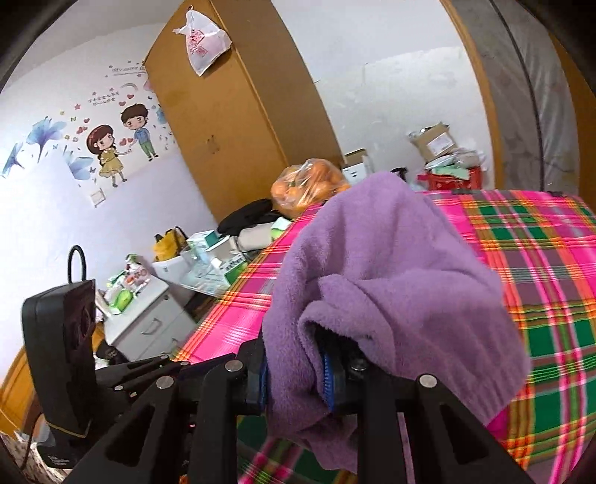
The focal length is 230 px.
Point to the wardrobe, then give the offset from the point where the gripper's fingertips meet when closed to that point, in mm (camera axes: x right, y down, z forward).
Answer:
(224, 112), offset (-354, -773, 787)

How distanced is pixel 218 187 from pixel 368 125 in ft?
3.252

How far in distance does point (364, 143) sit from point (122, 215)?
154.7 centimetres

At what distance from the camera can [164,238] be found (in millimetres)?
1098

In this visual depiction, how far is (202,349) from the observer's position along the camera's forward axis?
302 millimetres

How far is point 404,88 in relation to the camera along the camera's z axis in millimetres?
861

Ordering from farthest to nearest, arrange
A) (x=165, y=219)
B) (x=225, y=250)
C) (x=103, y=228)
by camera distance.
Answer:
(x=165, y=219), (x=103, y=228), (x=225, y=250)

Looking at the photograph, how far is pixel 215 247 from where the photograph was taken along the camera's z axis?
65.6 centimetres

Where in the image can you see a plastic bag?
[203, 37]

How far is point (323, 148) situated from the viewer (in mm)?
1181

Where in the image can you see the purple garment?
(391,283)

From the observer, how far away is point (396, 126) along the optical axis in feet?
3.420

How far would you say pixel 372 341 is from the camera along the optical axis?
74mm

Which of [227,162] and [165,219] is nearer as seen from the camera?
[227,162]

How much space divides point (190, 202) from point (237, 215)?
0.827m

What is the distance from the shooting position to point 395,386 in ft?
0.213

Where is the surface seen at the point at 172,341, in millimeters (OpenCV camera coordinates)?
(-589, 385, 933)

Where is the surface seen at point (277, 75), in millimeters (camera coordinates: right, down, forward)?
(-91, -930, 862)

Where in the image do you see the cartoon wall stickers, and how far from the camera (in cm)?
(119, 142), 98.2 cm

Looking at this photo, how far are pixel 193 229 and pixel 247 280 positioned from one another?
4.140 ft

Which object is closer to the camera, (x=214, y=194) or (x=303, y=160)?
(x=303, y=160)
